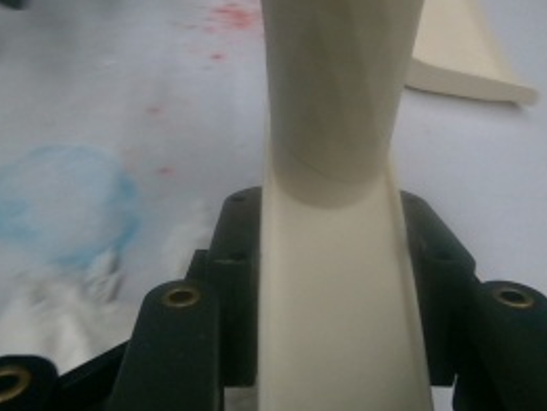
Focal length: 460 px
1. please estimate depth for the point at (74,349)
Report lengths in inches. Number only.
5.1
2. Which object lies further away from the lens, the handle located at (334,172) or the point at (518,235)?
point at (518,235)
3. Find which of the point at (520,273) and the point at (166,193) lies farther from the camera.
point at (520,273)
